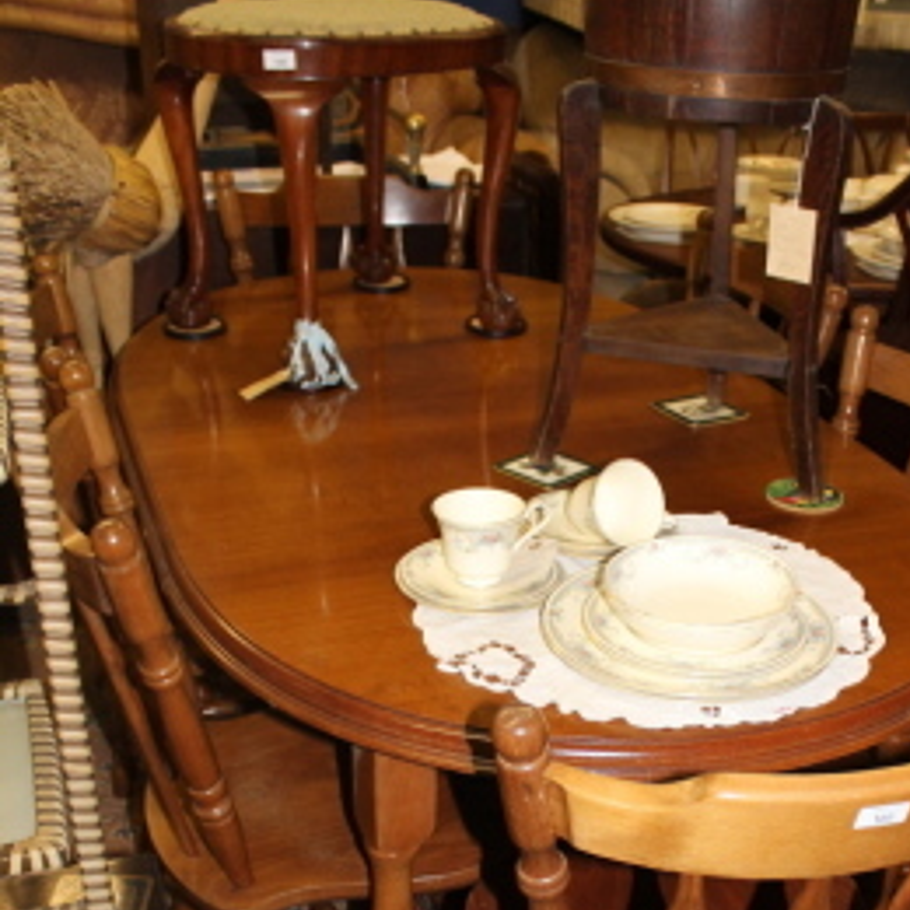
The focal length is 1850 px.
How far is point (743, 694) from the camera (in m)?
1.585
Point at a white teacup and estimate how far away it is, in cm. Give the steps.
Location: (484, 533)
Endpoints: (442, 554), (547, 502)
Span in pixels = √((547 - 442)² + (554 - 502)²) = 117 px
Physical span ≈ 10.8 cm
Distance = focal length · physical span / span in pixels = 1850 · 10.8 / 117 = 170.8 cm
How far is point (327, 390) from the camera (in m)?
2.257
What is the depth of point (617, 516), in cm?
178.9
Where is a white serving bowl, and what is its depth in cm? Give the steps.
Location: (698, 593)
Endpoints: (603, 586), (792, 600)
Span in pixels = √((792 - 603)² + (600 - 586)²) = 190 px
Physical span ≈ 17.2 cm
Distance = focal length · physical span / span in pixels = 1850 · 17.2 / 190 = 167.5 cm
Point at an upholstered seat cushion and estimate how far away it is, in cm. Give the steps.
Location: (337, 15)
Endpoints: (176, 19), (495, 22)
Span in pixels = √((495 - 176)² + (22 - 19)²) = 319 px
Physical span ≈ 40.1 cm
Distance = focal length · physical span / span in pixels = 1850 · 40.1 / 319 = 232.6 cm
